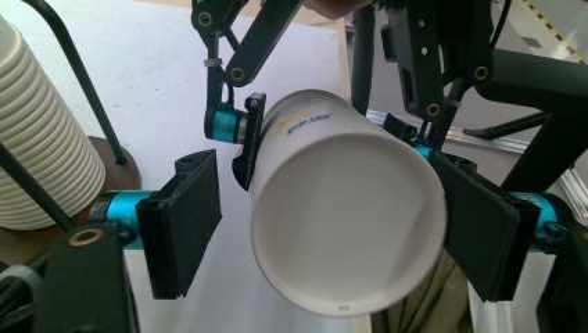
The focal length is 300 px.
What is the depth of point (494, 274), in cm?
7.0
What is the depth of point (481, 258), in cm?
7.4
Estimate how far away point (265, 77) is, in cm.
34.7
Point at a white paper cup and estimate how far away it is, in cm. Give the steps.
Pixel: (348, 197)
Edge pixels: (279, 292), (389, 134)
Size in the image = √((389 − 279)² + (292 − 134)²) = 193 px
Real size ≈ 5.1 cm
Distance from the camera = focal length × real size ÷ size in the image = 300 × 5.1 ÷ 193 = 7.9 cm
